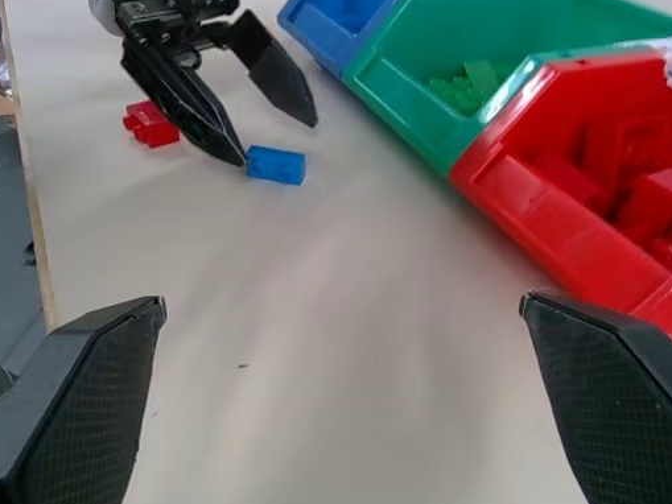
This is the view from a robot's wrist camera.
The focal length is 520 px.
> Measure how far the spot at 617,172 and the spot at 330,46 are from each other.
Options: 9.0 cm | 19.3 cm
19.3 cm
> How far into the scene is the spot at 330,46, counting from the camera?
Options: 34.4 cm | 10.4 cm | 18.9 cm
34.4 cm
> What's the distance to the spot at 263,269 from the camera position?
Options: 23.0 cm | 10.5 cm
23.0 cm
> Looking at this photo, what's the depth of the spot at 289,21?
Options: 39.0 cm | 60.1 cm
39.0 cm
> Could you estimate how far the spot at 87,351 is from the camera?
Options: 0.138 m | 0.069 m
0.069 m
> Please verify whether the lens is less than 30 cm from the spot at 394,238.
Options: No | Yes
Yes
